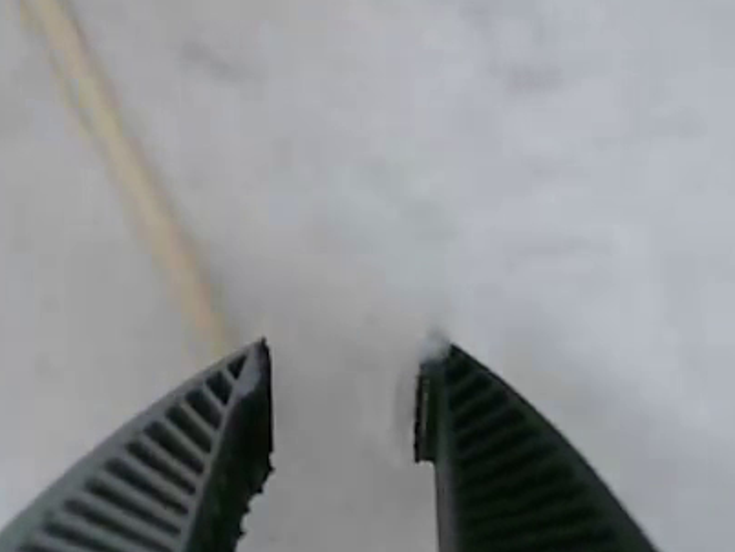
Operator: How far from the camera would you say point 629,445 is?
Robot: 15.9 cm or so.
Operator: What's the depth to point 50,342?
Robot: Maybe 16.3 cm.
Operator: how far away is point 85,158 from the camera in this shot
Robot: It's roughly 14.5 cm from the lens.
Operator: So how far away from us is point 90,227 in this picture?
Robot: Estimated at 15.1 cm.
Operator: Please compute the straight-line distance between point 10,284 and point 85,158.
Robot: My estimate is 3.2 cm.
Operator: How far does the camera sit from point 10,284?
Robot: Approximately 15.8 cm.
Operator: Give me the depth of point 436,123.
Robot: I'd estimate 13.6 cm.
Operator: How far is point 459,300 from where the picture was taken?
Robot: Approximately 15.0 cm.
